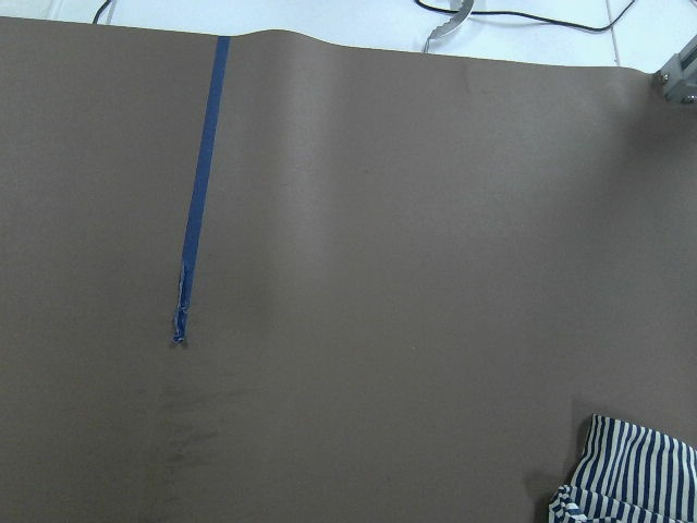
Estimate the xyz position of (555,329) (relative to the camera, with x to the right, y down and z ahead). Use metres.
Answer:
(0.143, 0.045, 0.350)

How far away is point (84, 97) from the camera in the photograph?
0.386m

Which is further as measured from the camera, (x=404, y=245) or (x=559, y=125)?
(x=559, y=125)

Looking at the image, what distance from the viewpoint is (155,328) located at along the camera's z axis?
0.331 meters

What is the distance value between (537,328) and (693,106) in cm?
24.9

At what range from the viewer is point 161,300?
0.338 m

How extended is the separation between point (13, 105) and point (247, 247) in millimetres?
213

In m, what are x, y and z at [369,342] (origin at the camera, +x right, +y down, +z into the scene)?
(0.014, 0.052, 0.338)

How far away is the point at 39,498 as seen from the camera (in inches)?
11.56

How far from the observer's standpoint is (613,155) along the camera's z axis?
1.320ft

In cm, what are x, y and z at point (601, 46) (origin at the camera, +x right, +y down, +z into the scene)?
(28.8, -24.9, 57.6)

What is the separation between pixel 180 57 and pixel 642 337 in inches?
15.97

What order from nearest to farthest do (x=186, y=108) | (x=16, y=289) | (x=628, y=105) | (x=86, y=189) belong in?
(x=16, y=289) → (x=86, y=189) → (x=186, y=108) → (x=628, y=105)

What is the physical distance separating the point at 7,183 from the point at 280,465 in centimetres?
27.4

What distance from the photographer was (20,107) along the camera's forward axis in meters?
0.379

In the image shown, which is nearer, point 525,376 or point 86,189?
point 525,376

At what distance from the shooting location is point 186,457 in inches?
12.07

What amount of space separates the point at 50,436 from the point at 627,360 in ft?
1.234

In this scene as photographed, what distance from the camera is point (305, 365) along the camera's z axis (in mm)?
330

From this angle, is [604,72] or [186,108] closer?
[186,108]

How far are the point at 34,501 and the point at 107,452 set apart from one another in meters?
0.046

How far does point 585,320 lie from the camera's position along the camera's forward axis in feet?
1.162

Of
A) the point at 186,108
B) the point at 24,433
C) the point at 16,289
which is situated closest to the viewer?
the point at 24,433
